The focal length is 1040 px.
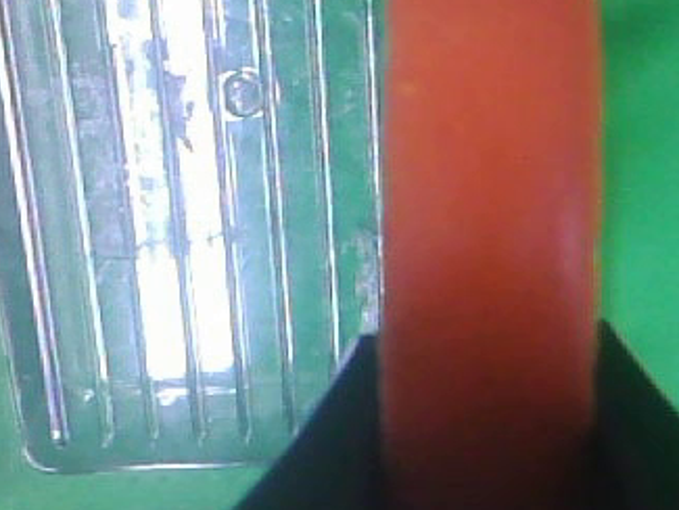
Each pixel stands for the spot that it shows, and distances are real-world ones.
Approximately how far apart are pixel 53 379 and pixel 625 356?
185 mm

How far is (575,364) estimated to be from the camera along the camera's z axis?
0.294 ft

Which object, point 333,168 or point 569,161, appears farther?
point 333,168

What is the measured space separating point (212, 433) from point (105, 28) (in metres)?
0.101

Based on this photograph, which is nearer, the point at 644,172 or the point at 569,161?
the point at 569,161

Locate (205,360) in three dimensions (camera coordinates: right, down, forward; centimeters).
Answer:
(-3.1, 2.4, 25.8)

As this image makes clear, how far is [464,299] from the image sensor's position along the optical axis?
0.285 feet

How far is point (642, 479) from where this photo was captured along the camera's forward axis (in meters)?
0.086

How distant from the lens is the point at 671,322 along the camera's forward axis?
24.3 centimetres

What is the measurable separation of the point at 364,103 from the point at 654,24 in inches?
2.59

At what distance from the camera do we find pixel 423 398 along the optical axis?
0.293ft

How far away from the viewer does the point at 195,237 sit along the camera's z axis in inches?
9.68

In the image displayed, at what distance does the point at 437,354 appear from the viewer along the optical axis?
0.088 metres

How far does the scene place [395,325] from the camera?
88mm

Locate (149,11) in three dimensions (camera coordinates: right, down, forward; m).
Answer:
(-0.041, -0.052, 0.226)

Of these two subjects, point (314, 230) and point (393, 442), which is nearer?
point (393, 442)

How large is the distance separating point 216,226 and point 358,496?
160 millimetres

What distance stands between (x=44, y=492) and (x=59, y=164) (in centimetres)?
8.6

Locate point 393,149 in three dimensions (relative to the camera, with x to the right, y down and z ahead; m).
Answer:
(0.004, -0.009, 0.086)

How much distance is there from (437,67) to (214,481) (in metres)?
0.204

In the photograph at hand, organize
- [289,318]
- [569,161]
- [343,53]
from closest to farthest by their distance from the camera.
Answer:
[569,161] < [343,53] < [289,318]

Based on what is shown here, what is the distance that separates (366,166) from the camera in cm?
23.5

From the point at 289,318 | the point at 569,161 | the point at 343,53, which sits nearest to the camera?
the point at 569,161
